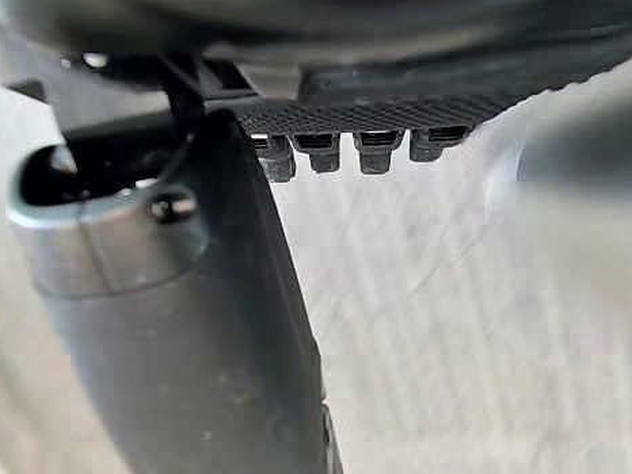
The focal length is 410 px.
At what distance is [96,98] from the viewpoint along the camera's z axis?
0.178 ft

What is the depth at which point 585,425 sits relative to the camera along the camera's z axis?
27.76 inches

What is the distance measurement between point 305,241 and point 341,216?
8.6 centimetres

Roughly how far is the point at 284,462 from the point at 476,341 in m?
0.73

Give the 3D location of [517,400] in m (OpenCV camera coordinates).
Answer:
(0.371, 0.301, 0.732)

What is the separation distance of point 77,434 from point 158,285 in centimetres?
139.2

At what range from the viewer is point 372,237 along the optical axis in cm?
72.7

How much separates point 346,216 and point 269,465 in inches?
26.40

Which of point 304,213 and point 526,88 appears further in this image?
point 304,213

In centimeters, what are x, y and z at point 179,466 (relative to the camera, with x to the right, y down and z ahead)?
(-2.0, 3.5, 6.2)

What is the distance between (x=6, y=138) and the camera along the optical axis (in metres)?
0.92

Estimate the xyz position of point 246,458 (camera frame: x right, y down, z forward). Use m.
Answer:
(-0.011, 0.035, 0.064)

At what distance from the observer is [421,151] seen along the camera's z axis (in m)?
0.13

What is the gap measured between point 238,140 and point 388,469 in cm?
97.1

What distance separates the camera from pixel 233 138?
0.07 m

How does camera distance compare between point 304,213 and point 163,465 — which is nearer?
point 163,465

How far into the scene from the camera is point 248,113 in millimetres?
81

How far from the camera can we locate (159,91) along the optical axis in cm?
5.5

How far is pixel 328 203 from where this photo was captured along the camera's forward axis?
0.73m

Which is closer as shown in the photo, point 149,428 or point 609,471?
point 149,428

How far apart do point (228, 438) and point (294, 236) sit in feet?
2.33
